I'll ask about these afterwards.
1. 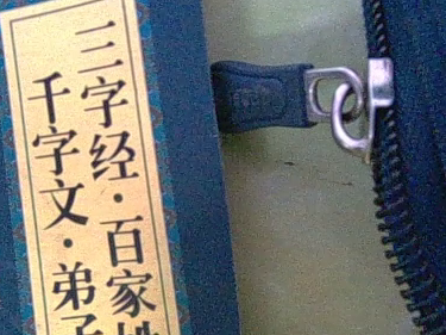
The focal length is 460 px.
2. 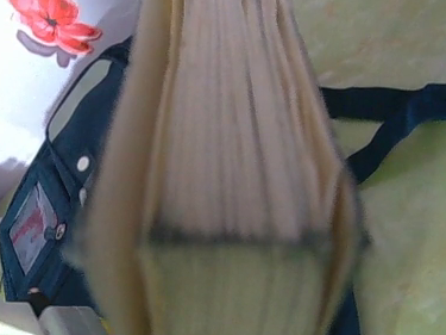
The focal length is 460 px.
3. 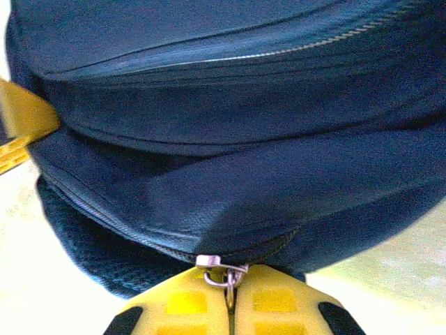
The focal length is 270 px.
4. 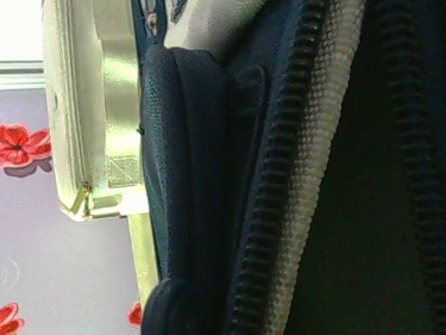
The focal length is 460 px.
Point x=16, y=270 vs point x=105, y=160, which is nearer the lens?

Point x=105, y=160 is in front.

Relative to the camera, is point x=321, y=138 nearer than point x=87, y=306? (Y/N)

Y

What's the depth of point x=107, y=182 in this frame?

Somewhere near 17.4in.

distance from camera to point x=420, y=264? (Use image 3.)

It's about 4.4in away.

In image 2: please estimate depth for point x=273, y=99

It's roughly 2.4in from the lens.

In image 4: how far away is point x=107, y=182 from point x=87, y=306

12.9in

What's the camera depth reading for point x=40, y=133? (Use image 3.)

About 6.2in from the camera.

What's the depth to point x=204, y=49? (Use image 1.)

About 3.2in.

